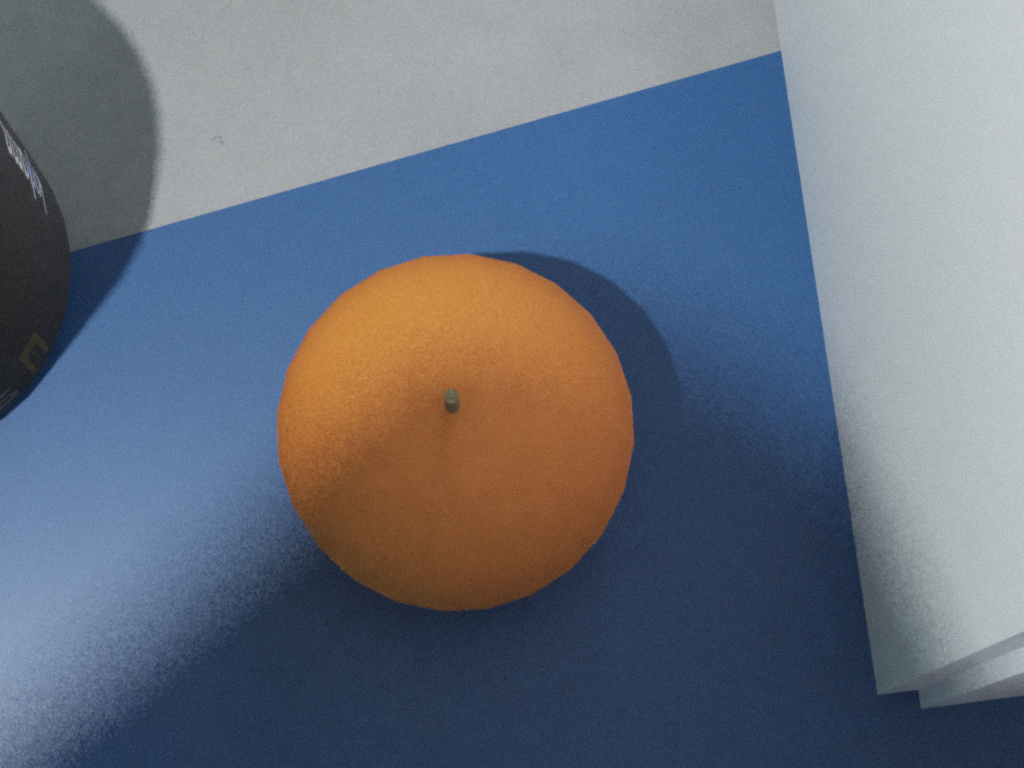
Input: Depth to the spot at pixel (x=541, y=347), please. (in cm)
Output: 46.7
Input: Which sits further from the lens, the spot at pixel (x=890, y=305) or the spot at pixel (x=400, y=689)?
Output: spot at pixel (x=400, y=689)
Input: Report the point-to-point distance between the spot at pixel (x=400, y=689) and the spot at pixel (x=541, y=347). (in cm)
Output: 7.9
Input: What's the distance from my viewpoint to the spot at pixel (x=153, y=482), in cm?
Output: 51.7
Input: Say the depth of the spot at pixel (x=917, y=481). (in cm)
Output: 43.6
